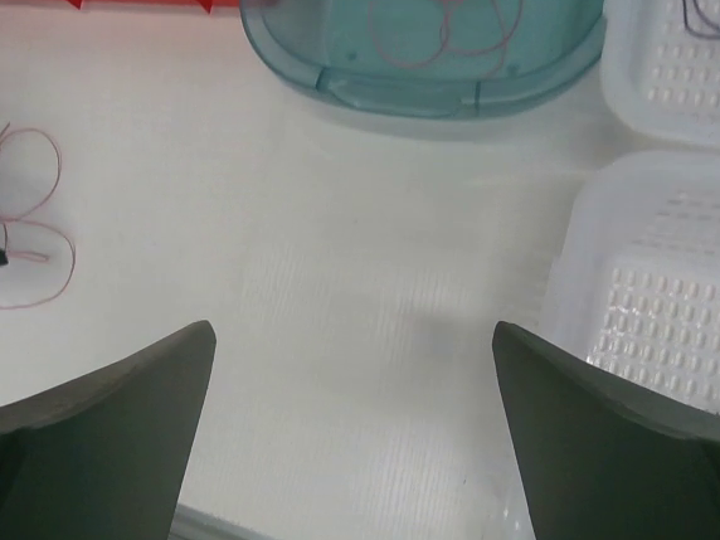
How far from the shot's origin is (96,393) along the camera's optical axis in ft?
0.286

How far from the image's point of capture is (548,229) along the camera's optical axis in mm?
360

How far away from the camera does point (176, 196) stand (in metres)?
0.436

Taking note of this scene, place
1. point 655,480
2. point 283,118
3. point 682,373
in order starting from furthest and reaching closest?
point 283,118 > point 682,373 > point 655,480

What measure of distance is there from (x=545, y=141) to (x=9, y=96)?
20.38 inches

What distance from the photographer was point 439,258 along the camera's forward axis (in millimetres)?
376

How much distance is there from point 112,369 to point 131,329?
366mm

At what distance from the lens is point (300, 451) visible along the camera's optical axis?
0.386 meters

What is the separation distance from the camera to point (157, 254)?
0.435 metres

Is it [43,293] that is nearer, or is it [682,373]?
[682,373]

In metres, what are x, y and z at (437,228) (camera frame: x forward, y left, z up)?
(0.379, -0.059, 0.032)

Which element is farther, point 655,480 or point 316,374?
point 316,374

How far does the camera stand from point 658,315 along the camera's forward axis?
1.094 ft

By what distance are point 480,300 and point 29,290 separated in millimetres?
419

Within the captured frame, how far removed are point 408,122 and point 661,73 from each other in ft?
0.592

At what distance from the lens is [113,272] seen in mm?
444

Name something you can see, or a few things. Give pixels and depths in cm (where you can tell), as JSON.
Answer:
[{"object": "teal bin", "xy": [416, 97], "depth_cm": 31.2}, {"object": "red cable", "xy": [73, 258]}]

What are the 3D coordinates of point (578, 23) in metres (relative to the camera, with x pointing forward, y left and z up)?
(0.365, -0.161, 0.182)
